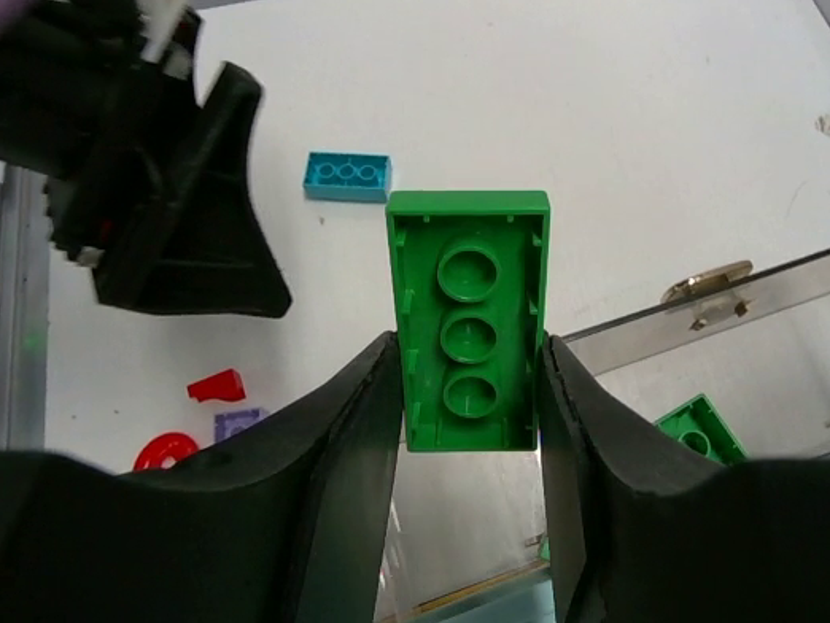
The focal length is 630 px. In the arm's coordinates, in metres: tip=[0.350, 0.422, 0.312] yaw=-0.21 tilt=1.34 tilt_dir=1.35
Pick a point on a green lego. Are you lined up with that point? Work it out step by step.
Green lego: at (469, 250)
Spot straight below the gripper: (473, 348)
Error right in the image ≈ 0.000 m
Error up in the image ≈ 0.010 m
Image right, in the arm's axes = (cos(yaw), sin(yaw)) = (cos(-0.21), sin(-0.21)) = (0.978, -0.208)
Image up, in the arm's axes = (-sin(yaw), cos(yaw)) = (0.208, 0.978)
Move = error right × image right + error up × image up = 0.000 × (0.978, -0.208) + 0.010 × (0.208, 0.978) = (0.002, 0.010) m
New position = tip + move = (0.350, 0.422) + (0.002, 0.010) = (0.352, 0.432) m
Distance to move = √(0.002² + 0.010²) = 0.010 m
Lined up (within 0.02 m)? 0.010 < 0.02, so yes
